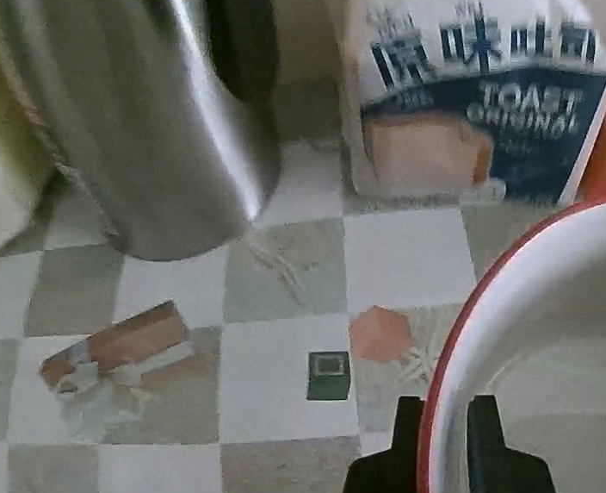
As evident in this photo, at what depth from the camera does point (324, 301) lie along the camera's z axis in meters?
0.271

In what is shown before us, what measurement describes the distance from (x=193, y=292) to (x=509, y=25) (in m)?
0.207

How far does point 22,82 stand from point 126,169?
69 mm

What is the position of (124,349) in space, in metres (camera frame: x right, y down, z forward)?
(-0.100, 0.053, 0.275)

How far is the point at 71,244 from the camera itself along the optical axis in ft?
1.054

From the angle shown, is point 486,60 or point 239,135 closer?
point 486,60

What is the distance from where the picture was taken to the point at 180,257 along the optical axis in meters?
0.300

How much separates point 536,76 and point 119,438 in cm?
26.2

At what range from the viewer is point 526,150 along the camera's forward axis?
243mm

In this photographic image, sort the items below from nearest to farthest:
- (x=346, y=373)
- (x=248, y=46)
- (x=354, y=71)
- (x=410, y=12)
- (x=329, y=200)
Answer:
(x=248, y=46) < (x=410, y=12) < (x=354, y=71) < (x=346, y=373) < (x=329, y=200)

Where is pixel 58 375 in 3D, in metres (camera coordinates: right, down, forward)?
(-0.143, 0.068, 0.272)

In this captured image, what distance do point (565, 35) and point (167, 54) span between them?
16.7 centimetres

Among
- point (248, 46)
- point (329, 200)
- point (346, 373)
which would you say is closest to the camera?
point (248, 46)

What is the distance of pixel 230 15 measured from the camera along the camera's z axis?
157 mm

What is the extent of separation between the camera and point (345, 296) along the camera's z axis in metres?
0.271

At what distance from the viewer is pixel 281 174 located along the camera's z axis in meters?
0.324

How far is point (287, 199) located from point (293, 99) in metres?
0.086

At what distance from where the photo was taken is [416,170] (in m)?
0.267

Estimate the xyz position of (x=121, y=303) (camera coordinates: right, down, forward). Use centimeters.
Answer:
(-10.6, 3.1, 29.1)

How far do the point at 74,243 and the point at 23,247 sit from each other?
0.044 metres

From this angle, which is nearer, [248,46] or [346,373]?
[248,46]

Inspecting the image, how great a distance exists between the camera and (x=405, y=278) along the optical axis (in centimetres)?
27.1

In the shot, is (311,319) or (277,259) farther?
(277,259)
